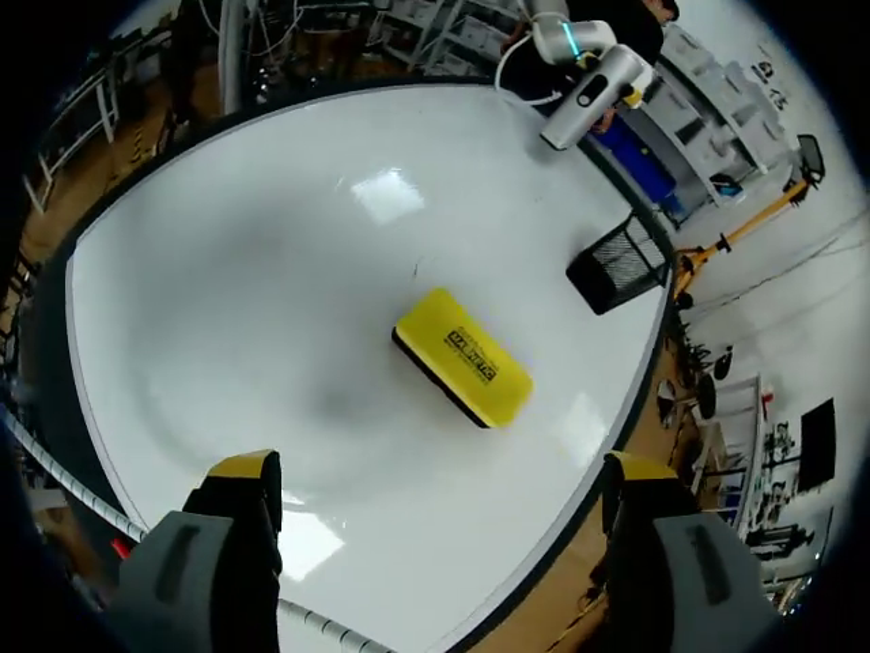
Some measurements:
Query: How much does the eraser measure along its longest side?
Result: approx. 4.3 in
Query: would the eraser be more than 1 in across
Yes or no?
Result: yes
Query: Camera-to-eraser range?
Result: approx. 7.9 in
